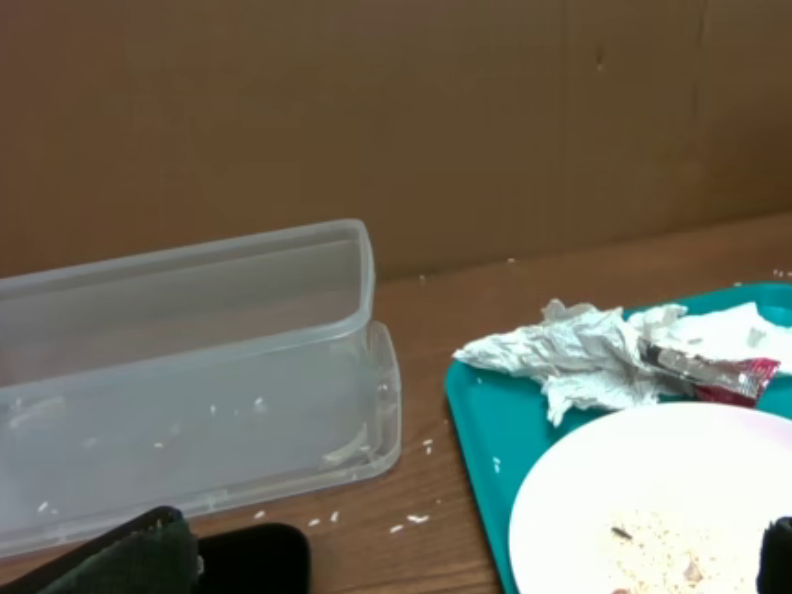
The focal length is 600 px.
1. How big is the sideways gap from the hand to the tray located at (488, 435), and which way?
0.006 metres right
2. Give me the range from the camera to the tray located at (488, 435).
0.376 metres
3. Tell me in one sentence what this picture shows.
A clear plastic container sits on a brown wood-look table beside a teal tray holding a white plate with crumbs, crumpled white tissue and a torn wrapper.
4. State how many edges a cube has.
Twelve edges
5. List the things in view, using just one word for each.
Container, tray, plate, tissue, wrapper, crumbs, table
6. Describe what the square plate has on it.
The plate is round, not square, and it has crumbs on it.
